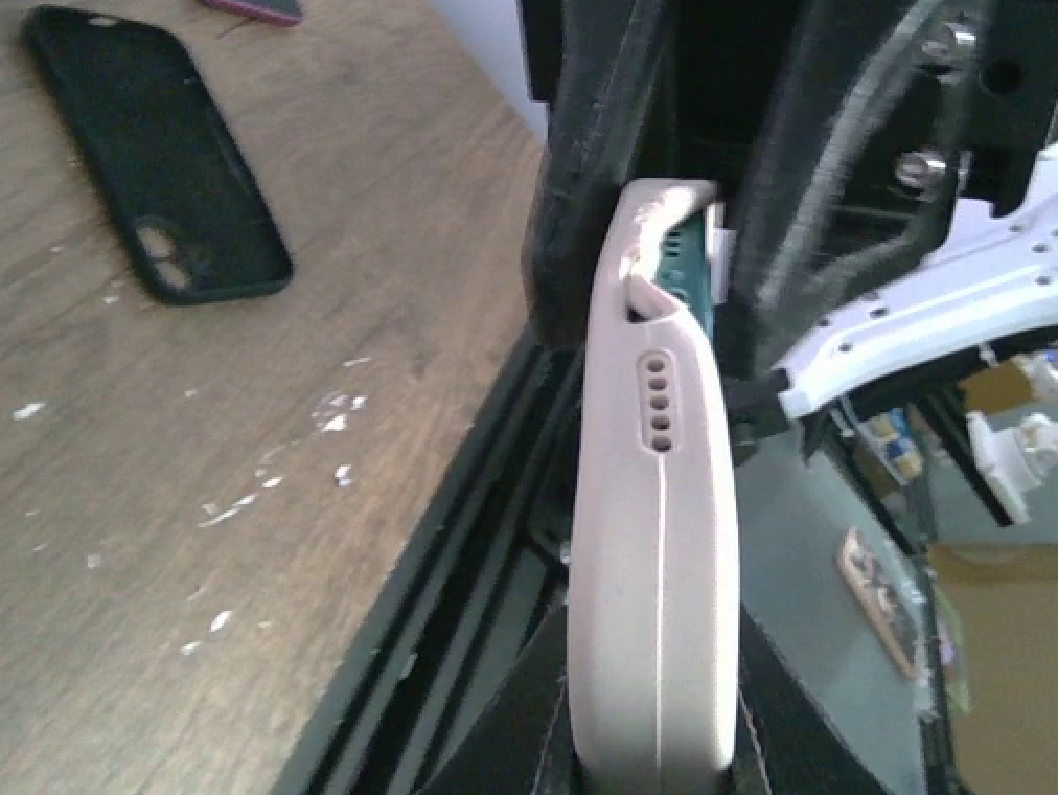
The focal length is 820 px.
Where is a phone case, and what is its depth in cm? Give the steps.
Location: (187, 208)
Endpoints: (91, 13), (230, 297)
Size in pixels = sqrt((230 - 91)**2 + (297 - 13)**2) = 316 px
Actual size ~ 15.3 cm
Distance from the camera = focal length * actual size / size in pixels = 820 * 15.3 / 316 = 39.7 cm
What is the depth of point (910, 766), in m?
0.735
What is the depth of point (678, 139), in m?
0.157
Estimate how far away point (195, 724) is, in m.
0.295
